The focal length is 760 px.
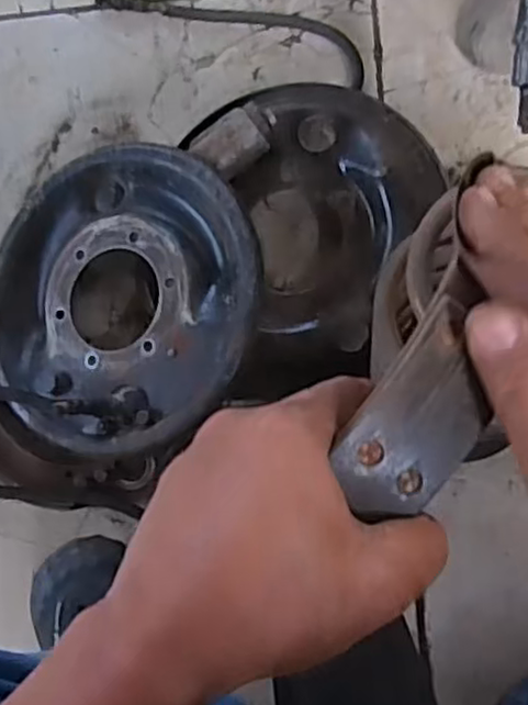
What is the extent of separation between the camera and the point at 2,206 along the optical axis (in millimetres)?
736

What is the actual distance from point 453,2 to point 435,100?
99 mm

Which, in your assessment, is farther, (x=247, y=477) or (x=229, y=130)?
(x=229, y=130)

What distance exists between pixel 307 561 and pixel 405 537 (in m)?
0.040

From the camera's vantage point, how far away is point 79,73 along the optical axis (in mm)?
755

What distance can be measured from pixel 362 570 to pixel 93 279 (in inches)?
20.74

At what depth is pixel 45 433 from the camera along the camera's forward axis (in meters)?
0.659

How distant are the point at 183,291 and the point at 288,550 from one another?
0.431 m

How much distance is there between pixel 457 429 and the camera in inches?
10.22

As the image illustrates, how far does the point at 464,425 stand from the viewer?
10.22 inches

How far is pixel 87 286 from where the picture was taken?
705 mm

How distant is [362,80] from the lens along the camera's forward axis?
2.419ft

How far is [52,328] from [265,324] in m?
0.196

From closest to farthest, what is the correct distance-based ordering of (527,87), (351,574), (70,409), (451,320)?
(351,574) < (451,320) < (527,87) < (70,409)

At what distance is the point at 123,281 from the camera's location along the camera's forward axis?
0.713 m

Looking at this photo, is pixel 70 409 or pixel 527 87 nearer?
pixel 527 87

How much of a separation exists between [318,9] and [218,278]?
308mm

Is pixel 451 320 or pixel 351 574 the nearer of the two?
pixel 351 574

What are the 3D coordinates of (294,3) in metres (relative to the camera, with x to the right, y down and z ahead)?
(0.029, -0.343, 0.757)

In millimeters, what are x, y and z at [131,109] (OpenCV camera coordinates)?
(-133, -241, 748)

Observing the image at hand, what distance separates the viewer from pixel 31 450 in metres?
0.678

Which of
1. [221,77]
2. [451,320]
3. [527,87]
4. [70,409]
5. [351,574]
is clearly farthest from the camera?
[221,77]

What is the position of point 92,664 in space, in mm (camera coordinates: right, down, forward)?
(-52, 94, 222)
